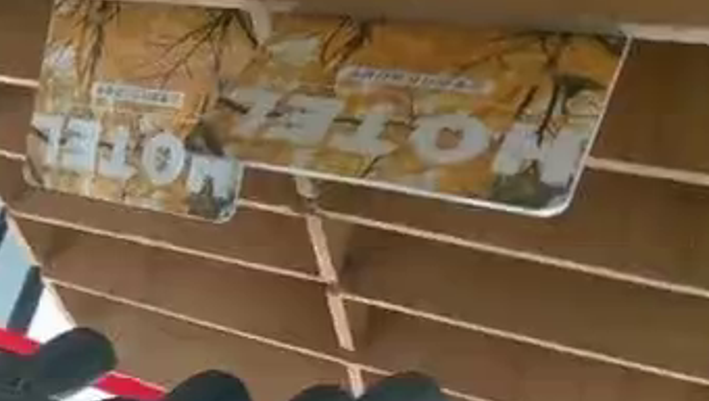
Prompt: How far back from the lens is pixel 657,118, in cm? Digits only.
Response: 15.6

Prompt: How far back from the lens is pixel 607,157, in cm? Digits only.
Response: 15.4

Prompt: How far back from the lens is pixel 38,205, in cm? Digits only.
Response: 24.2

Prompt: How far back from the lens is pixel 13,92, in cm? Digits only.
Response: 22.8

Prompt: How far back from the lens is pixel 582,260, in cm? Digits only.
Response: 17.4

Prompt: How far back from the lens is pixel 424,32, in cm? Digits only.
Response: 14.5

